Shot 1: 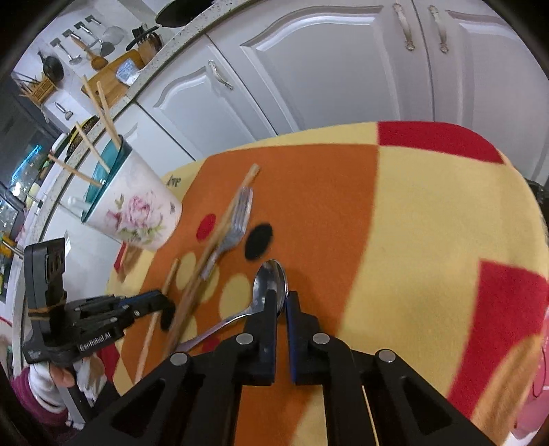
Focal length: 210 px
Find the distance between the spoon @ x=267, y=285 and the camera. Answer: roughly 12.7 cm
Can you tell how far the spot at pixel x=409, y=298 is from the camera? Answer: roughly 10.6 cm
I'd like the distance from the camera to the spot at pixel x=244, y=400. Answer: roughly 12.1 cm
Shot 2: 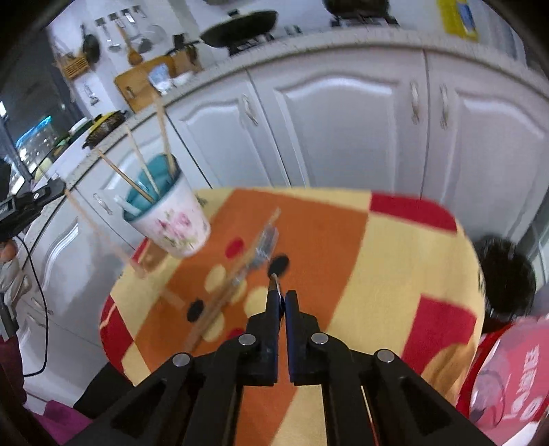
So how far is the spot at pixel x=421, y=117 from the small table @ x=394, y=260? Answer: roughly 38.1 cm
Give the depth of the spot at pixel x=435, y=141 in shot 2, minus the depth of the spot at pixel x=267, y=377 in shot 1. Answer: 29.0 cm
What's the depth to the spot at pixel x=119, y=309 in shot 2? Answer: roughly 31.4 cm
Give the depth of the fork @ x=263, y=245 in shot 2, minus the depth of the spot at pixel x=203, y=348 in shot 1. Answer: 13.0 cm
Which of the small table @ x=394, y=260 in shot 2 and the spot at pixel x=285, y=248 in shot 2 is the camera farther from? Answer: the spot at pixel x=285, y=248 in shot 2
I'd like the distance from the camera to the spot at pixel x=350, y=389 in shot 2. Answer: roughly 5.2 cm
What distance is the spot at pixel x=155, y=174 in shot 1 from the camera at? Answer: roughly 23.5 cm
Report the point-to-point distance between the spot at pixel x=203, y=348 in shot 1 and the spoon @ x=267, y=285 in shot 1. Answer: roughly 9.0 cm
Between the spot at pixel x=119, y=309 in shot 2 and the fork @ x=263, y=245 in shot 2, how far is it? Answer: roughly 31.7 cm
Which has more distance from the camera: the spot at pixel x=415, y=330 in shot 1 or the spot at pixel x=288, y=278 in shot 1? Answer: the spot at pixel x=288, y=278 in shot 1
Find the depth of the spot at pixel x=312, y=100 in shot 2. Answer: roughly 43.8 cm
